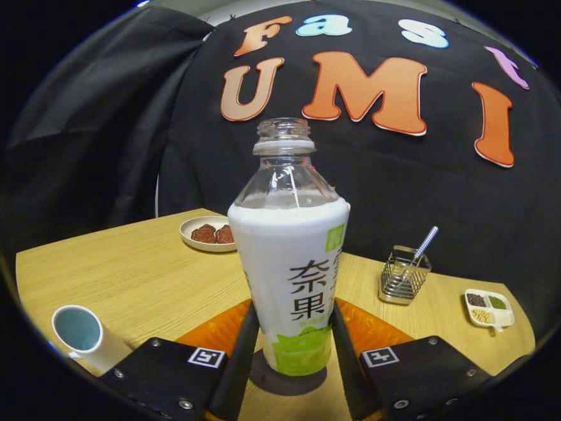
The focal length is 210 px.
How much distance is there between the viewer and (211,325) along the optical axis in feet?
0.326

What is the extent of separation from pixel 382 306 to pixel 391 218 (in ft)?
0.953

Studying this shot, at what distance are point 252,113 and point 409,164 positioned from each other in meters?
0.571

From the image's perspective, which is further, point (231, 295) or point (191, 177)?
point (191, 177)

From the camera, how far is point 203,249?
17.41 inches

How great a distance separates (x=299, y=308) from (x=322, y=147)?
22.35 inches

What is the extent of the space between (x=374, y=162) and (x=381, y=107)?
18.9cm

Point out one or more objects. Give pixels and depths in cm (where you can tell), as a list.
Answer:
- dark coaster (290, 381)
- cup (82, 336)
- uncapped juice bottle (290, 265): 8.6 cm
- table (138, 277): 31.0 cm

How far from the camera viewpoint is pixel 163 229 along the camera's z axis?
20.54 inches

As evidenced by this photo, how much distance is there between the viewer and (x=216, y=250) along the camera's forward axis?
441mm

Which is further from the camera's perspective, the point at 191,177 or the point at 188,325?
the point at 191,177

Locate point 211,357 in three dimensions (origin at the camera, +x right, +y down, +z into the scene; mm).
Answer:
(-31, 70, 62)

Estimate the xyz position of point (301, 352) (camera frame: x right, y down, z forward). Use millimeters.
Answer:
(12, 106, 106)

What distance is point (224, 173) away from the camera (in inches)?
31.65

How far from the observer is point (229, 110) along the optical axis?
29.20 inches

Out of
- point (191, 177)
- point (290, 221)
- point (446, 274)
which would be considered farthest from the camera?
point (191, 177)

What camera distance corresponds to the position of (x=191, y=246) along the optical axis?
0.457 m

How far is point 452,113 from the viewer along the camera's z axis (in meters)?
0.356
